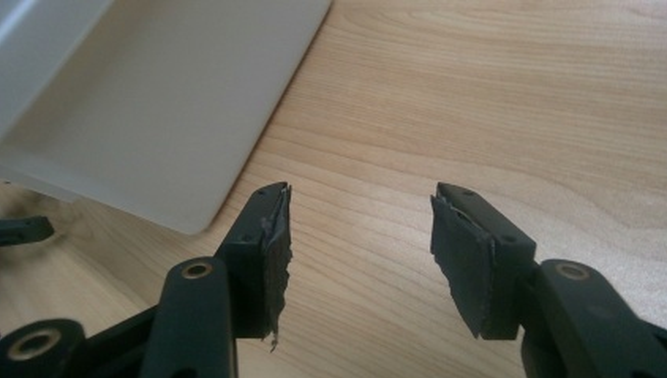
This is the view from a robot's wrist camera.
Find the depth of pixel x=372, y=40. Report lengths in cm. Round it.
23 cm
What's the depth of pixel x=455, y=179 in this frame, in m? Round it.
0.17 m
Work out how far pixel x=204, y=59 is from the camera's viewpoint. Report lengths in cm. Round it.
19 cm
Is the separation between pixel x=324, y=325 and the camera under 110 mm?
no
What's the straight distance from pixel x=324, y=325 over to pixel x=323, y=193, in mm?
70 mm
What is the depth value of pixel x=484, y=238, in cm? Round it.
8 cm
